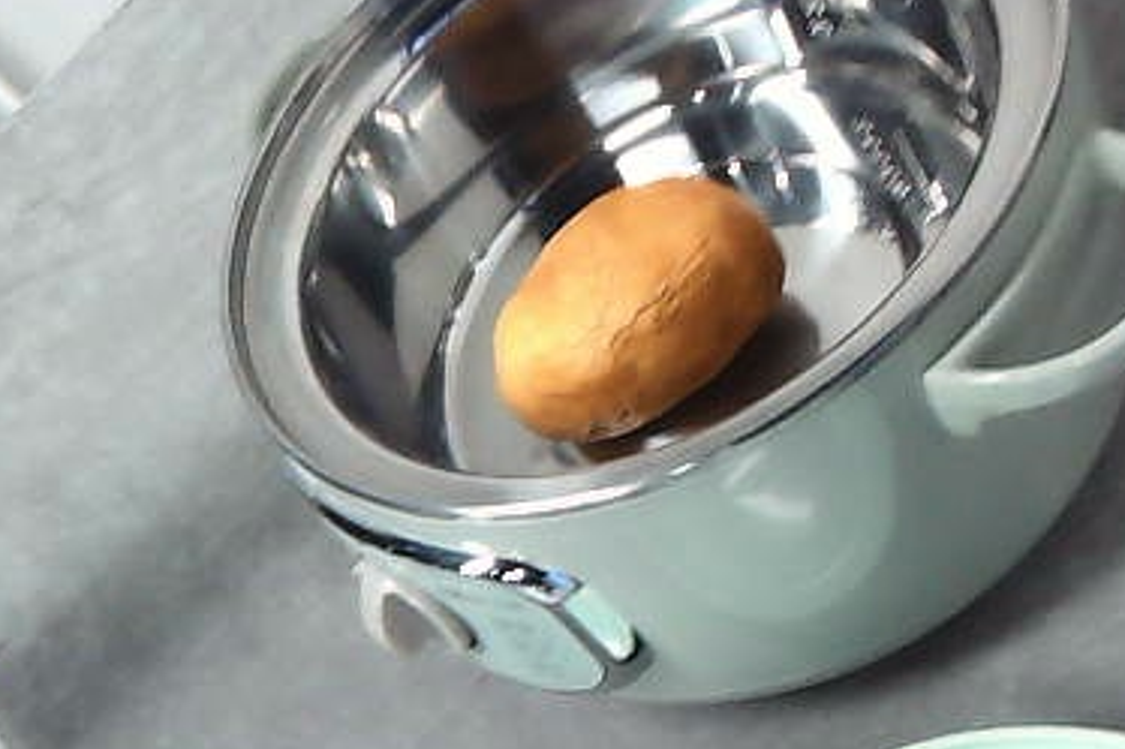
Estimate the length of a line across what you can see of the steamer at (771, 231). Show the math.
Physical size ≈ 21.6 cm
Edges: (299, 486), (1085, 62)
Size in the image = √((1085 − 299)² + (486 − 62)²) = 893 px
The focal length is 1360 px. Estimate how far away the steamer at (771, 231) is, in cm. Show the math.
Depth = focal length × physical size ÷ size in the image = 1360 × 21.6 ÷ 893 = 32.9 cm
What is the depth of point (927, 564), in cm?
34.4
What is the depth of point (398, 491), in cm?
33.6
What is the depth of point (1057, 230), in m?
0.304
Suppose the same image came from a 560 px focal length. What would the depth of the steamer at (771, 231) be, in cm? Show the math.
Depth = focal length × physical size ÷ size in the image = 560 × 21.6 ÷ 893 = 13.5 cm
